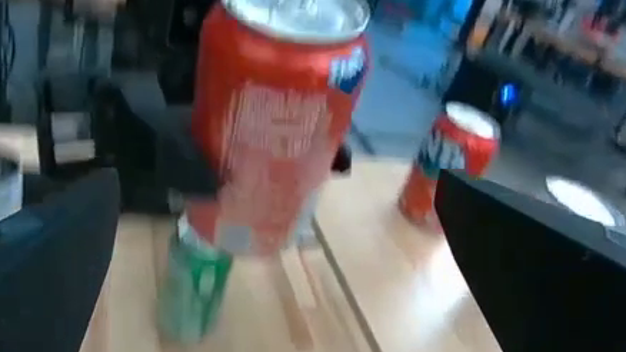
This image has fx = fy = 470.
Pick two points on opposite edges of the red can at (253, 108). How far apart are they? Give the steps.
True size ~ 5.9 cm
Endpoints: (195, 102), (350, 118)
Size in the image = sqrt((350 - 195)**2 + (118 - 102)**2) = 156 px
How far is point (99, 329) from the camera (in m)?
0.464
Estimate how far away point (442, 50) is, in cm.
495.5
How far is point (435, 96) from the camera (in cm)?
410.5
